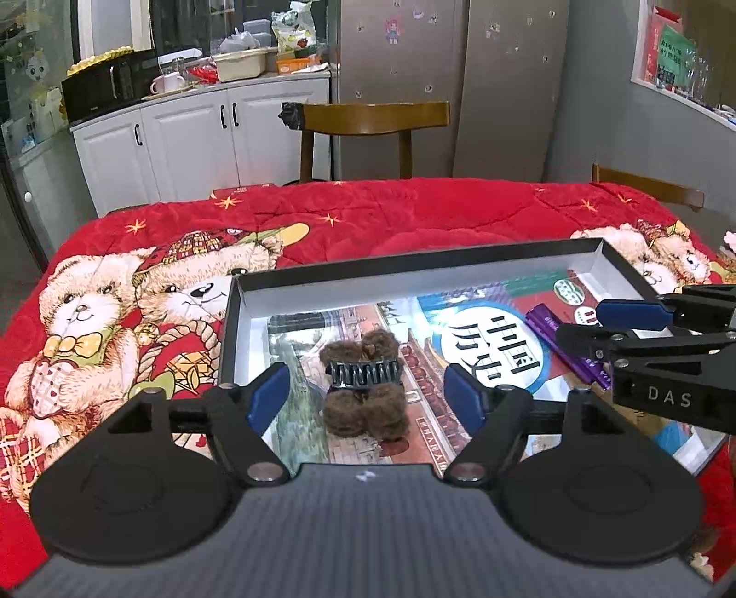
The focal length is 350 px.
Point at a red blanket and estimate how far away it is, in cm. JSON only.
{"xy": [134, 318], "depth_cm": 23.5}
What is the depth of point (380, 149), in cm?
120.5
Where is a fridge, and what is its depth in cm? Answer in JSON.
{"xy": [489, 57], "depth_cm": 100.0}
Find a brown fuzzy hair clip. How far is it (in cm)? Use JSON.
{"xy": [374, 410], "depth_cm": 15.6}
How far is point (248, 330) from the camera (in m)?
0.214
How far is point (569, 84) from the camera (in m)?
1.083
